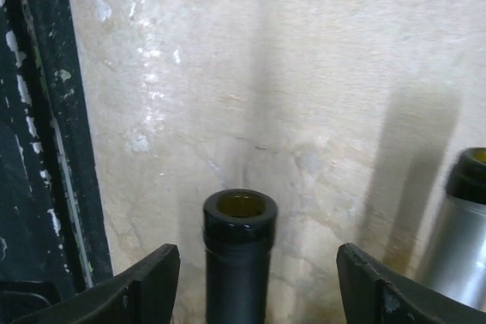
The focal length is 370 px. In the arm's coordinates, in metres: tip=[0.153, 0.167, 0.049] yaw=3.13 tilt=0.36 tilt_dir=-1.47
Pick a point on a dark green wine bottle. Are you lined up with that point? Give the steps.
Dark green wine bottle: pixel (237, 230)
Going straight down, the gripper lands at: (257, 249)
Error right in the image: about -0.006 m
Error up in the image: about 0.017 m
Image right, in the arm's axes = (cos(yaw), sin(yaw)) = (cos(3.13), sin(3.13)) = (-1.000, 0.012)
Image up, in the arm's axes = (-sin(yaw), cos(yaw)) = (-0.012, -1.000)
Move = error right * image right + error up * image up = -0.006 * (-1.000, 0.012) + 0.017 * (-0.012, -1.000) = (0.006, -0.017) m
Goal = tip + move = (0.153, 0.167) + (0.006, -0.017) = (0.159, 0.150) m
Length of the move = sqrt(0.006^2 + (-0.017)^2) = 0.018 m
Lined up (within 0.02 m)? 0.018 < 0.02, so yes
